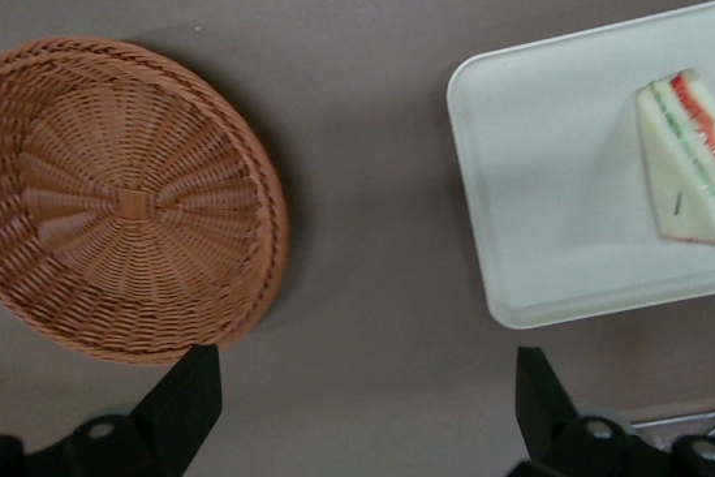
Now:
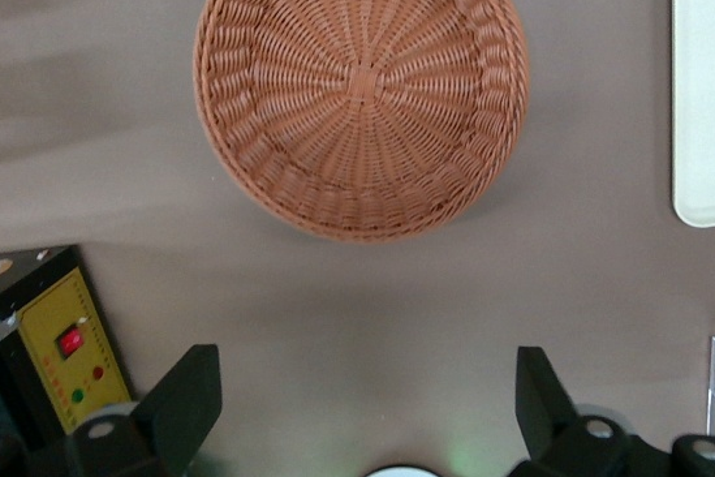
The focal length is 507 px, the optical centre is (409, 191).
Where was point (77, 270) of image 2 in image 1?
out of view
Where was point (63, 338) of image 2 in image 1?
out of view
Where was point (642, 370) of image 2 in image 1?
[492, 467]
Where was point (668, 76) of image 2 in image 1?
[462, 177]
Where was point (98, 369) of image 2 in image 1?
out of view
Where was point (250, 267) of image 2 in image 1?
[68, 380]
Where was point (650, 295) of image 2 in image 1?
[486, 394]
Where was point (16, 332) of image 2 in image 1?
out of view
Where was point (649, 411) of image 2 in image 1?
out of view
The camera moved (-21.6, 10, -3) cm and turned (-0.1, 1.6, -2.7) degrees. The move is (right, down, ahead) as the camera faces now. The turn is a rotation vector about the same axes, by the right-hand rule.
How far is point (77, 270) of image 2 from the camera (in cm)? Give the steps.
In image 1: out of view, so can't triangulate
Depth by eye ≈ 54.3 cm
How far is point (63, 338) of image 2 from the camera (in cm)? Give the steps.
In image 1: out of view, so can't triangulate
Depth by eye ≈ 51.1 cm
